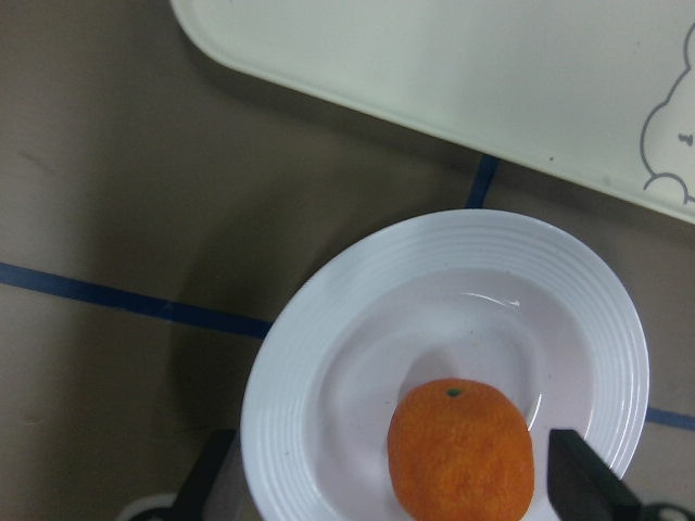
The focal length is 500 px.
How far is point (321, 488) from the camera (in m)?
0.279
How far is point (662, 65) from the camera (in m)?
0.291
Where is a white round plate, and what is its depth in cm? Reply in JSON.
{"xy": [493, 297], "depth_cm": 29.1}
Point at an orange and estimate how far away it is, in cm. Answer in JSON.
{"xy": [459, 439], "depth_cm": 24.8}
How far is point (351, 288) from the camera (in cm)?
25.4
